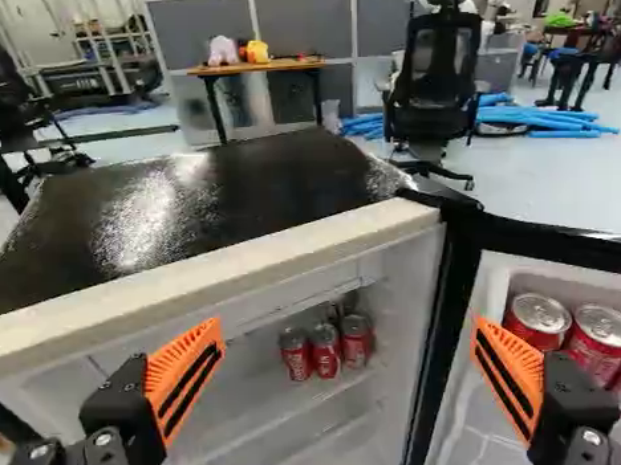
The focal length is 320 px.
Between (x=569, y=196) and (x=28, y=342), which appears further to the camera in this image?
(x=569, y=196)

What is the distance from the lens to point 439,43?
1523 millimetres

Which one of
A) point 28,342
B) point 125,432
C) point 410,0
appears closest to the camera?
point 125,432

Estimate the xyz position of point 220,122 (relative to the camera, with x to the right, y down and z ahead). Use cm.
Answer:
(-74.7, -92.7, 286.9)

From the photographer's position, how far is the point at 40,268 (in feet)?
1.00

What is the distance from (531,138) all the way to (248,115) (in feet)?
8.75

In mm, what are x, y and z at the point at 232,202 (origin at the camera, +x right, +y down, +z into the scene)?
(-88, -34, 380)

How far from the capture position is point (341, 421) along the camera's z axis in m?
0.69

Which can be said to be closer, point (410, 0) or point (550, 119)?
point (410, 0)

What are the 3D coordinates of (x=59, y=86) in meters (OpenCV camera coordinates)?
(-3.331, -1.931, 4.697)

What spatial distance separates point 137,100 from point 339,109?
11.664 ft

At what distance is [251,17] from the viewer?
8.967 ft

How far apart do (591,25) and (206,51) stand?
490.2 cm

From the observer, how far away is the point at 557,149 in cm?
252.9

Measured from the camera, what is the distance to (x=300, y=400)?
55.1cm

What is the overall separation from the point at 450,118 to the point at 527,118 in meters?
1.60

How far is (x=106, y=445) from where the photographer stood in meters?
0.10

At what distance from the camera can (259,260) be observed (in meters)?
0.28

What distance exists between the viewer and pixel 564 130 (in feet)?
9.04

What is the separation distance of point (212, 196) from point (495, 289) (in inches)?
13.00

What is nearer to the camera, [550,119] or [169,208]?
[169,208]

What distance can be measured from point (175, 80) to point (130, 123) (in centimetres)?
181.3

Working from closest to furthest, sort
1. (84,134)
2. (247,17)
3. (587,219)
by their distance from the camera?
(587,219) < (247,17) < (84,134)
